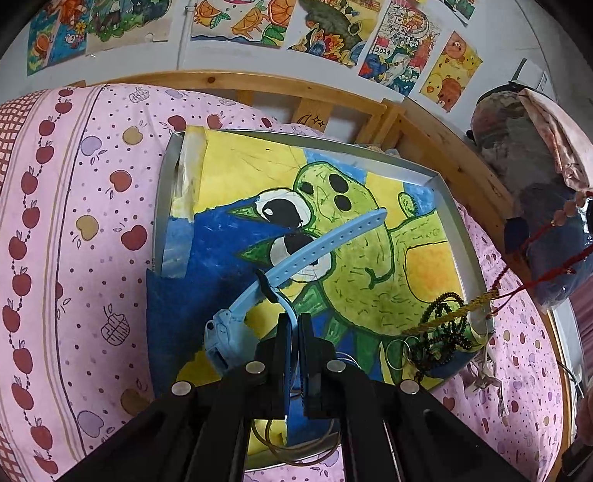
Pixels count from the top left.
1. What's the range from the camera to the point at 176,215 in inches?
roughly 6.0in
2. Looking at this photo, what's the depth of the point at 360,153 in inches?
roughly 9.9in
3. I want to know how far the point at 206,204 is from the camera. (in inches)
roughly 7.2in
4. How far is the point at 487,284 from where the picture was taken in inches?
roughly 11.4in
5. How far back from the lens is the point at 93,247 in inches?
roughly 4.6in
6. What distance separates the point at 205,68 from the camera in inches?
roughly 19.5in
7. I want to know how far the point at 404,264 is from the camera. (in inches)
roughly 9.3in
